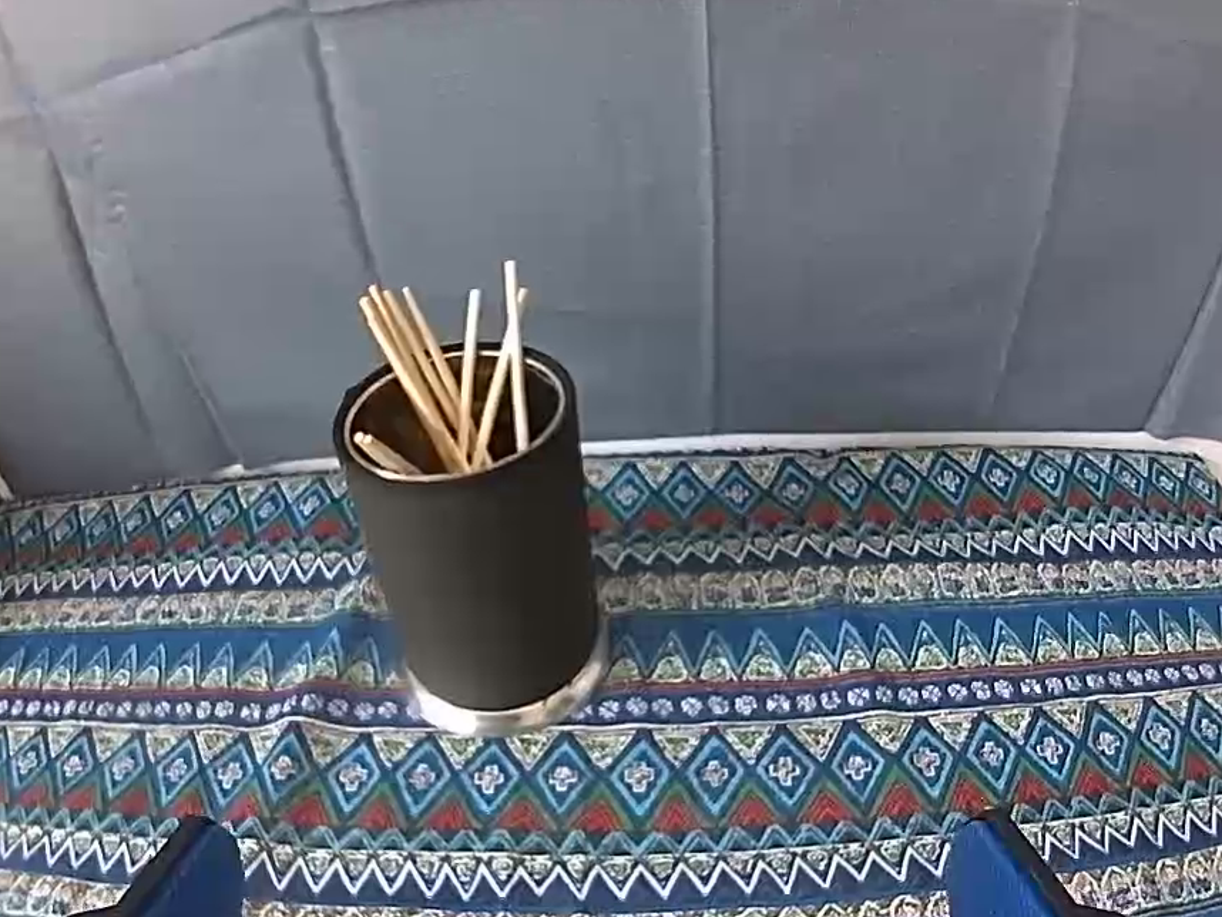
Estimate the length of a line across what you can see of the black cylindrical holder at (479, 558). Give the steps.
Real size: about 10.1 cm
Opposite edges: (369, 558), (586, 532)
Size in the image = sqrt((586 - 369)^2 + (558 - 532)^2) = 219 px
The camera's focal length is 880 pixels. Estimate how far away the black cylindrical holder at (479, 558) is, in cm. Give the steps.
Depth = focal length * real size / size in the image = 880 * 10.1 / 219 = 40.6 cm
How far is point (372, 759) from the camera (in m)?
0.45
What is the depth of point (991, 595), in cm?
49.3
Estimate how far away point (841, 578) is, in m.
0.51
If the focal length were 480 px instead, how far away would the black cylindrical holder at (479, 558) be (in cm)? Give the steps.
Depth = focal length * real size / size in the image = 480 * 10.1 / 219 = 22.1 cm
